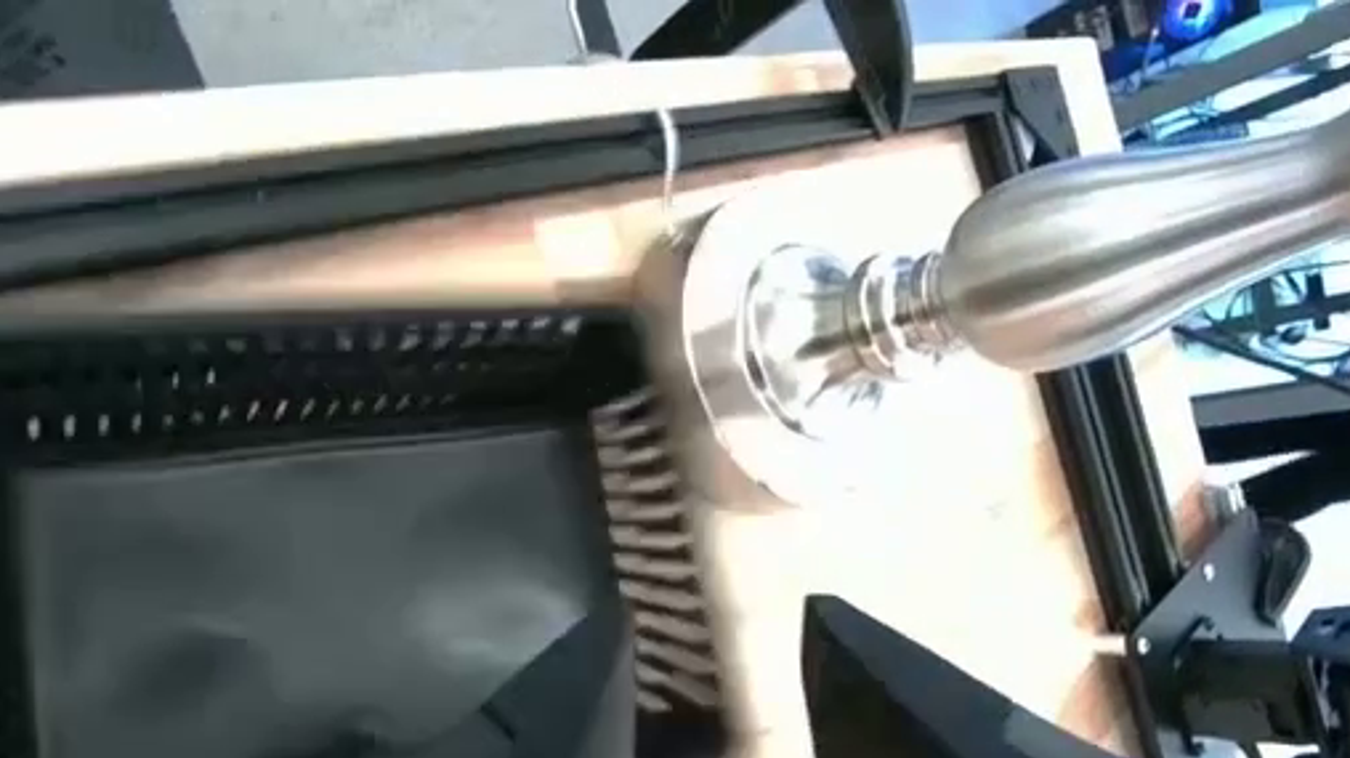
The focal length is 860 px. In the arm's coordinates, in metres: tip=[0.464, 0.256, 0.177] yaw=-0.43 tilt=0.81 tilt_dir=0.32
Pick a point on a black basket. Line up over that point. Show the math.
Black basket: pixel (288, 586)
Where the gripper would land: (317, 639)
Gap right in the picture ≈ -0.009 m
Gap up in the picture ≈ 0.015 m
Picture right, in the arm's axes = (cos(yaw), sin(yaw)) = (cos(-0.43), sin(-0.43)) = (0.909, -0.417)
Picture up, in the arm's axes = (-sin(yaw), cos(yaw)) = (0.417, 0.909)
Move = gap right × picture right + gap up × picture up = -0.009 × (0.909, -0.417) + 0.015 × (0.417, 0.909) = (-0.002, 0.017) m
New position = tip + move = (0.464, 0.256) + (-0.002, 0.017) = (0.462, 0.273) m
Length of the move = √((-0.002)² + 0.017²) = 0.017 m
Lined up already (within 0.02 m)? 0.017 < 0.02, so yes
